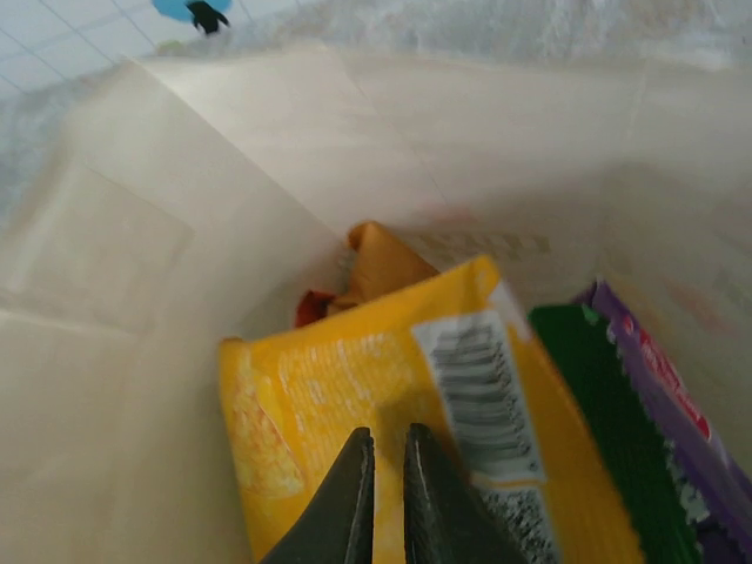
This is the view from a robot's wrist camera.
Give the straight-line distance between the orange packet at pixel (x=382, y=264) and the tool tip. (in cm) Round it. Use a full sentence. Distance from the claw tips to the orange packet at pixel (x=382, y=264) is estimated at 11 centimetres.
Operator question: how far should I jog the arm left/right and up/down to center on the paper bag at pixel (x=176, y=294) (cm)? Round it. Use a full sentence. The horizontal and vertical correction to target the paper bag at pixel (x=176, y=294) is 7 centimetres to the left and 0 centimetres up.
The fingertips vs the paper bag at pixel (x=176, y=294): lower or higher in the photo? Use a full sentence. In the photo, the fingertips appear lower than the paper bag at pixel (x=176, y=294).
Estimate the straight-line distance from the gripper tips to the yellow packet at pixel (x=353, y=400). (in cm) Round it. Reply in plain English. Straight-line range from the fingertips to the yellow packet at pixel (x=353, y=400): 3 centimetres.
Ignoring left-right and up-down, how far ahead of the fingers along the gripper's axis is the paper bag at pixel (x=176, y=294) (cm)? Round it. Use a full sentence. Only counting the approach direction, the paper bag at pixel (x=176, y=294) is forward of the fingertip plane by 6 centimetres.
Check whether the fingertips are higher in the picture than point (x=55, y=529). Yes.
